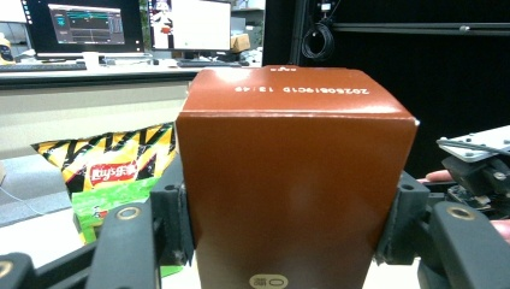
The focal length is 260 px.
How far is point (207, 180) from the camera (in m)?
0.07
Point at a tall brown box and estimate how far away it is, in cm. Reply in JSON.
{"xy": [296, 134], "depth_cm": 6.2}
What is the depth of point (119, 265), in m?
0.05
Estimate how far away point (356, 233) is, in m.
0.08
